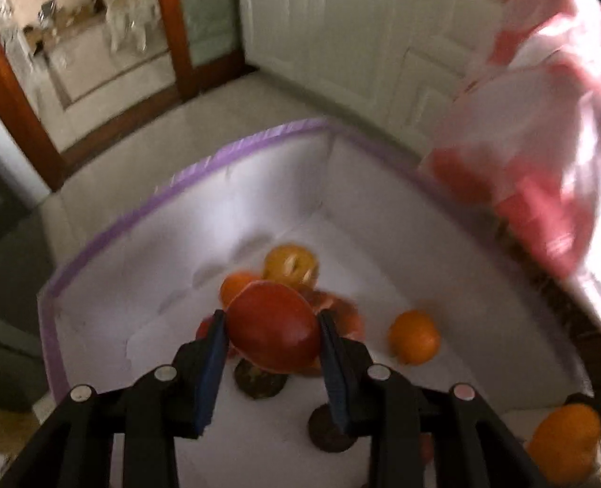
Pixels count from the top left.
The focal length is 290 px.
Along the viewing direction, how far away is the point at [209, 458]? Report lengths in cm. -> Estimated at 17.7 cm.
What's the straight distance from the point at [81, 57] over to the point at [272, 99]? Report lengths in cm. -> The distance is about 189.9 cm.
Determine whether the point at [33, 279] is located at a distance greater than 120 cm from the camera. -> No
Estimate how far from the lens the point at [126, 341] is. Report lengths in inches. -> Depth: 8.5 in.
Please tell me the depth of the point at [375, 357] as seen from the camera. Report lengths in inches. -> About 9.1 in from the camera.
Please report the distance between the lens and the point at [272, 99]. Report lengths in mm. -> I'd estimate 1163 mm.
